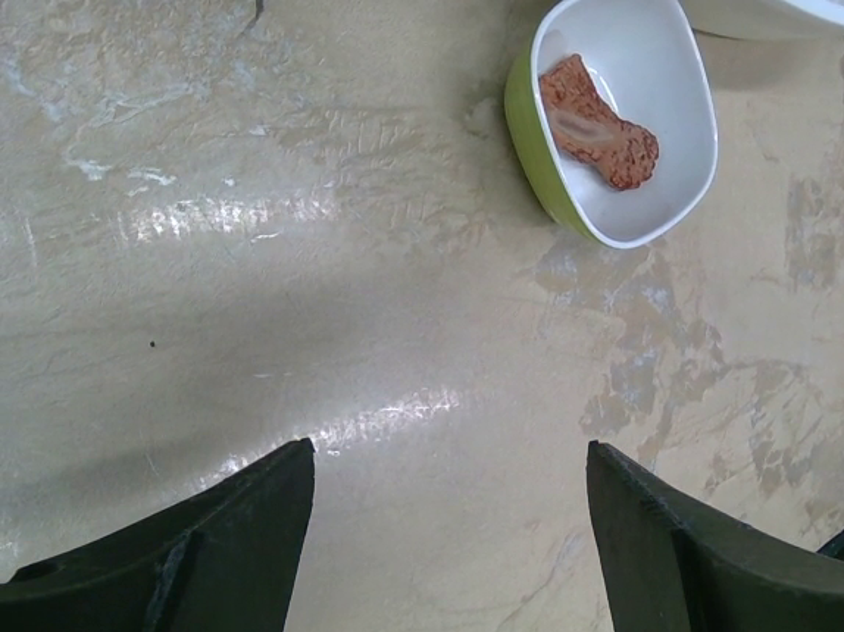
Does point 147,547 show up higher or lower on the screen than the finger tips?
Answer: Lower
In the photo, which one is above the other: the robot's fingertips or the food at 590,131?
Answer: The food at 590,131
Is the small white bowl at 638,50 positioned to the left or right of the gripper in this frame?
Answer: Right
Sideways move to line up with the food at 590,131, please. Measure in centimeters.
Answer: Right 6 cm
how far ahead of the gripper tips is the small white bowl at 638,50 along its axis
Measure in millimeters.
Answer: 197 mm
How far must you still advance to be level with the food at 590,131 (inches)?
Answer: 7 in
